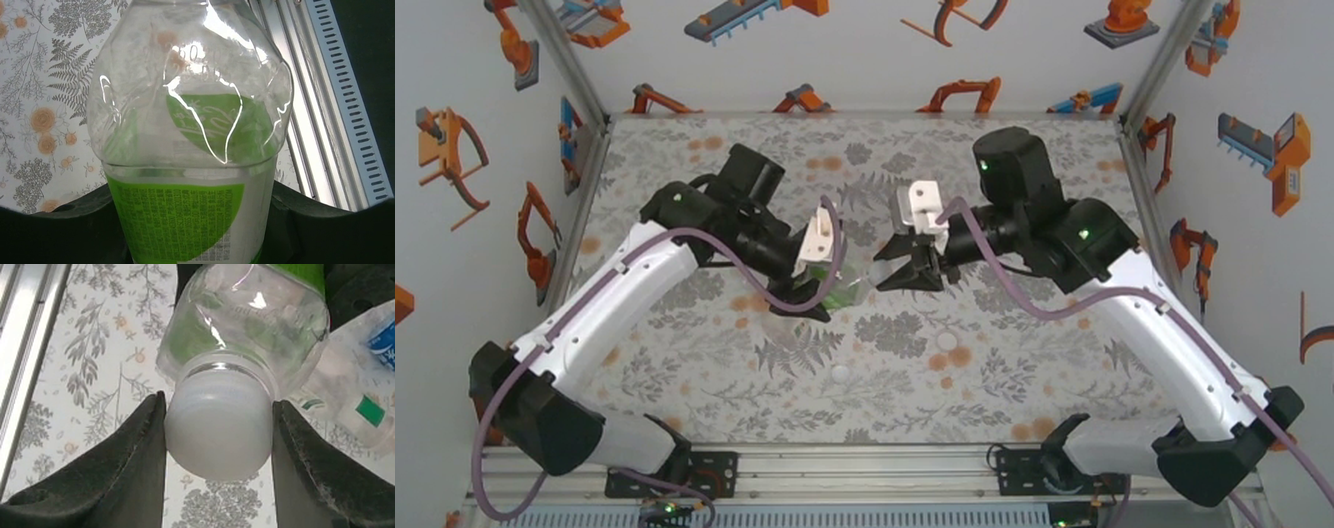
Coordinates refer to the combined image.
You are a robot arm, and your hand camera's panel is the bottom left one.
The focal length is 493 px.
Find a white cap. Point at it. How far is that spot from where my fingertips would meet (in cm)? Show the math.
Where the fingertips would meet: pixel (221, 410), depth ≈ 14.9 cm
White cap: pixel (218, 406), depth ≈ 13.4 cm
Forward = object depth - fingertip depth = 13.4 - 14.9 = -1.5 cm
Right of the fingertips ≈ -0.1 cm
Down from the fingertips ≈ -0.3 cm
Distance = √(forward² + right² + down²) = √((-1.5)² + (-0.1)² + (-0.3)²) = 1.5 cm
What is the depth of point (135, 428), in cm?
11.5
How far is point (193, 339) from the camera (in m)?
0.170
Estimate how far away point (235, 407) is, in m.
0.135
